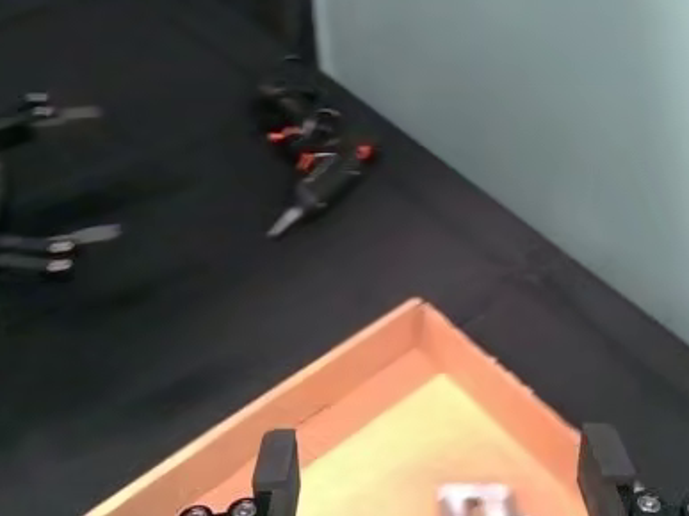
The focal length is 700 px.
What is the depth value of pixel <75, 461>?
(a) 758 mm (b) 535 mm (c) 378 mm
(c) 378 mm

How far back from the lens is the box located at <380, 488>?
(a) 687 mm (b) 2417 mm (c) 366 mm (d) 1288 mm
(c) 366 mm

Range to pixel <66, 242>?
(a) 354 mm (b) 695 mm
(a) 354 mm

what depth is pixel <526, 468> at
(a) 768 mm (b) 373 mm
(b) 373 mm

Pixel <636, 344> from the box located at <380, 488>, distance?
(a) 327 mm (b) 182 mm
(b) 182 mm

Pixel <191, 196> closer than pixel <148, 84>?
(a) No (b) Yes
(b) Yes

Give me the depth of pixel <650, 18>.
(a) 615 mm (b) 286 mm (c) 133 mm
(a) 615 mm

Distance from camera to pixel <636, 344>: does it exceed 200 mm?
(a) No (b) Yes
(b) Yes

